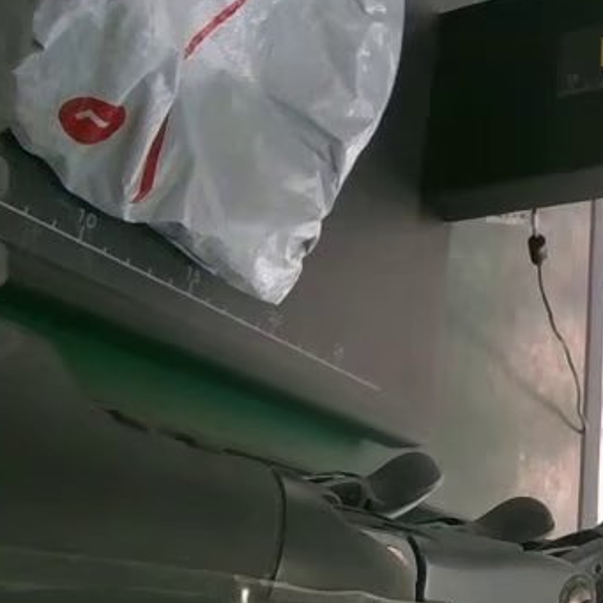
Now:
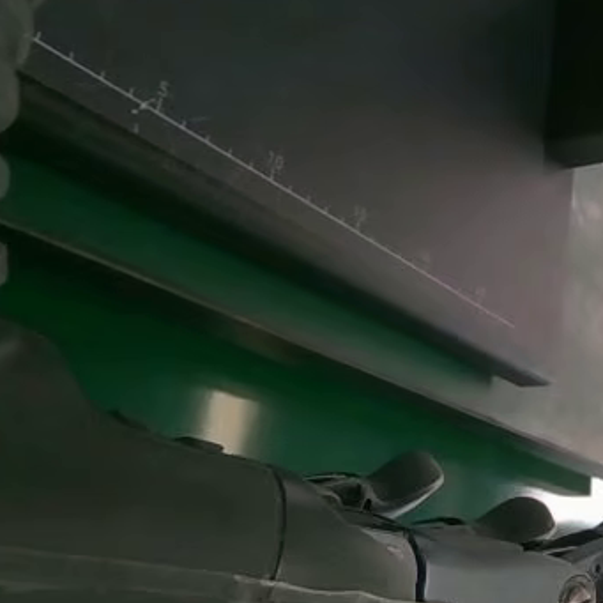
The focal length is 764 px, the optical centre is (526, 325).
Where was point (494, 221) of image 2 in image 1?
[359, 279]
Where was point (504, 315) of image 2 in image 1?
[370, 376]
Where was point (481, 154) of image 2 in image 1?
[346, 210]
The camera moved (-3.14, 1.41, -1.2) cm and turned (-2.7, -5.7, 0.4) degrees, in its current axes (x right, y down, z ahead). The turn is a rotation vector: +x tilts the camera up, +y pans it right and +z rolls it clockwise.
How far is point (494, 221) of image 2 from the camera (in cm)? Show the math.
Match in image 1: (359, 279)
Lens distortion: small
With the camera's turn undone = (359, 279) rotated by (2.7, 5.7, -0.4) degrees = (436, 245)
Disparity in x = 436 - 494 = -58 px
Pixels from centre = 436 - 526 = -90 px
Depth = (focal length * move right - pixels from centre * move ahead) / disparity = (764 * (-3.14) - (-90) * (-1.2)) / (-58) = (-2398.96 - 108) / (-58) = -2506.96 / (-58) = 43.2 cm
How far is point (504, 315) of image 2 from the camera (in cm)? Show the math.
Match in image 1: (370, 376)
Lens distortion: small
With the camera's turn undone = (370, 376) rotated by (2.7, 5.7, -0.4) degrees = (448, 340)
Disparity in x = 448 - 504 = -56 px
Pixels from centre = 448 - 526 = -78 px
Depth = (focal length * move right - pixels from centre * move ahead) / disparity = (764 * (-3.14) - (-78) * (-1.2)) / (-56) = (-2398.96 - 93.6) / (-56) = -2492.56 / (-56) = 44.5 cm
